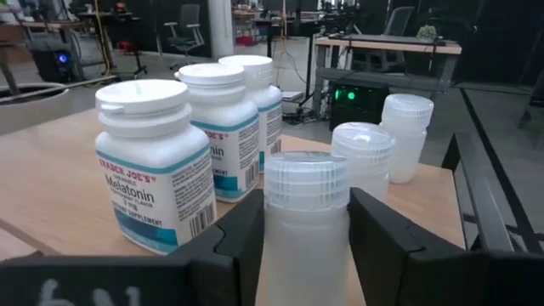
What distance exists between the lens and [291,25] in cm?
248.6

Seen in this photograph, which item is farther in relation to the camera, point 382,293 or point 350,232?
point 350,232

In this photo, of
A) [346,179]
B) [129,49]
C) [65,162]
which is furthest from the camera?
[129,49]

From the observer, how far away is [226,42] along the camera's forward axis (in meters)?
4.009

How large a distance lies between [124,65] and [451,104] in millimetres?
4029

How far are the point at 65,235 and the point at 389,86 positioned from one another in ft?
7.971

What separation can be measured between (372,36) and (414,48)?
16.63 inches

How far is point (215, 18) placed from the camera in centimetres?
381.2

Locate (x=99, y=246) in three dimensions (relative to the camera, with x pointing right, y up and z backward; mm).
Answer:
(-106, -56, -166)

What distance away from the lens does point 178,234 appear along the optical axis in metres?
0.155

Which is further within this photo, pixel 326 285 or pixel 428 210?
pixel 428 210

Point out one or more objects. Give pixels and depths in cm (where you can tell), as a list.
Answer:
- clear bottle [307,222]
- white bottles [161,161]: 13.3 cm

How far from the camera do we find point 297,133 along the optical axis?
2.247 meters

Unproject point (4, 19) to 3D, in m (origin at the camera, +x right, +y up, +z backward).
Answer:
(-3.027, 1.513, -3.080)

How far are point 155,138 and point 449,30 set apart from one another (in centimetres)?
281.3

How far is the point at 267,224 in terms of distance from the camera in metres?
0.098

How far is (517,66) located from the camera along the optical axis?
3291 millimetres

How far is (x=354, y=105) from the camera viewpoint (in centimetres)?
225.3
